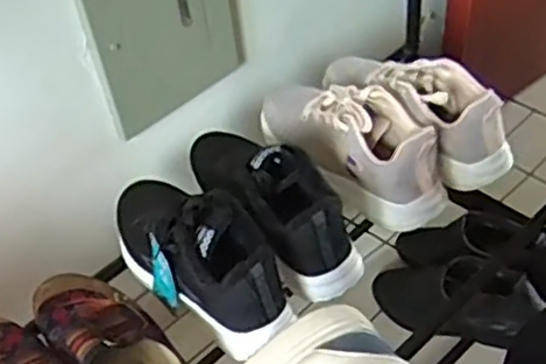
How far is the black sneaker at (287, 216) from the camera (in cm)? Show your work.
Edge pixels: (210, 131), (352, 288)
Real size parallel to the image plane ≈ 21.4 cm
Size in the image = √((352 − 210)² + (288 − 131)²) = 212 px
Focal length ≈ 740 px
Distance = focal length × real size ÷ size in the image = 740 × 21.4 ÷ 212 = 74.7 cm
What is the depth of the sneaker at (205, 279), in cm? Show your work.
Edge pixels: (131, 183), (280, 331)
Real size parallel to the image plane ≈ 20.4 cm
Size in the image = √((280 − 131)² + (331 − 183)²) = 210 px
Distance = focal length × real size ÷ size in the image = 740 × 20.4 ÷ 210 = 71.9 cm
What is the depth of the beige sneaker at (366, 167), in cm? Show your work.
Edge pixels: (275, 90), (436, 217)
Real size parallel to the image plane ≈ 22.3 cm
Size in the image = √((436 − 275)² + (217 − 90)²) = 205 px
Distance = focal length × real size ÷ size in the image = 740 × 22.3 ÷ 205 = 80.5 cm
